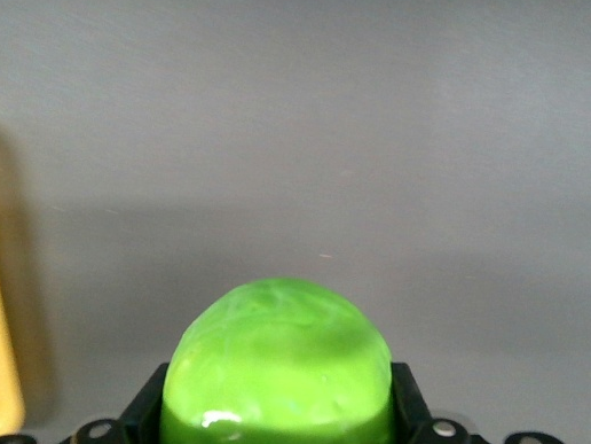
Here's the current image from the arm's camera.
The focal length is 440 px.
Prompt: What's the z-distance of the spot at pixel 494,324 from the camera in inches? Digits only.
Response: 13.6

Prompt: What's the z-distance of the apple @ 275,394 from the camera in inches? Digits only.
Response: 4.8

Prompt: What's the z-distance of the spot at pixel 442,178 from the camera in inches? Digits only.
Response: 12.7

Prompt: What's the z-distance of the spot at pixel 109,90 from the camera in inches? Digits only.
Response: 12.5

